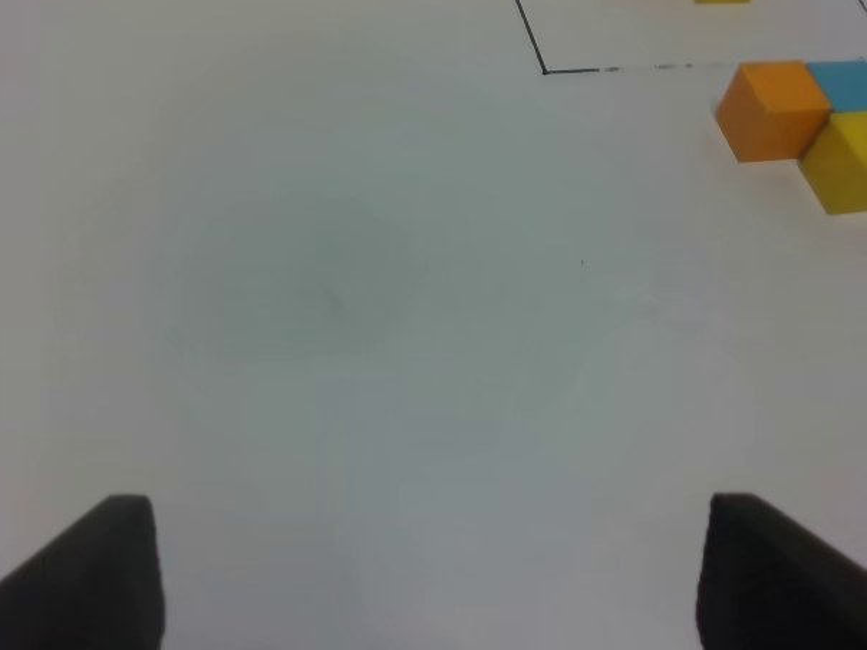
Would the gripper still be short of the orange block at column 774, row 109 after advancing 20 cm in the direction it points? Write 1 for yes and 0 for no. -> 1
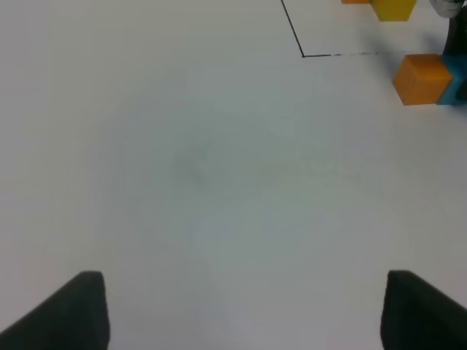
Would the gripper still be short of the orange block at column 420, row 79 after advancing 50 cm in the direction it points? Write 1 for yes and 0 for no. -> 0
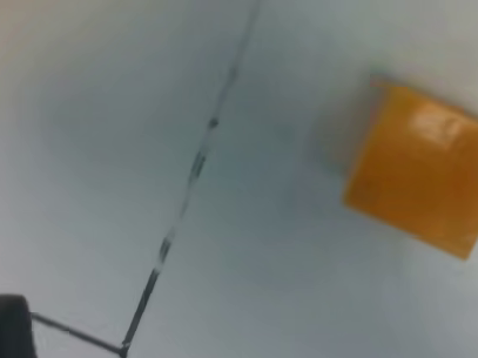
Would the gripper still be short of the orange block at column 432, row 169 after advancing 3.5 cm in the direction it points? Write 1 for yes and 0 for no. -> 1
